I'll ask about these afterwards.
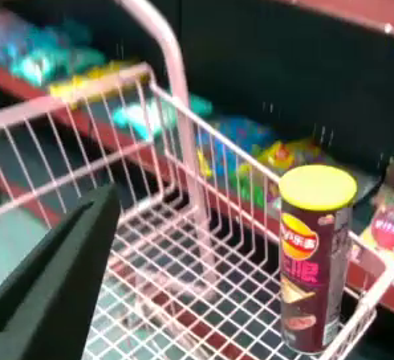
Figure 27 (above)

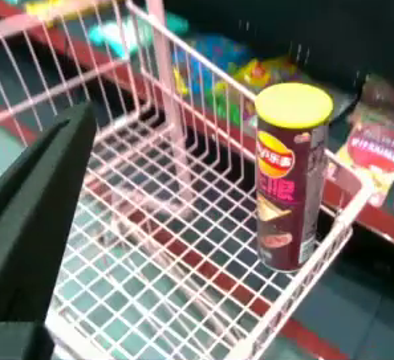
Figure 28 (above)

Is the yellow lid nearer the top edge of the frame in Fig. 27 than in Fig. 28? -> no
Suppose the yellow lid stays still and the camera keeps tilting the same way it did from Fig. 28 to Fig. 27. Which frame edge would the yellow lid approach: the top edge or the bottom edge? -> the bottom edge
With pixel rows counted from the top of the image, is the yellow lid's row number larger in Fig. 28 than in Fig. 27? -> no
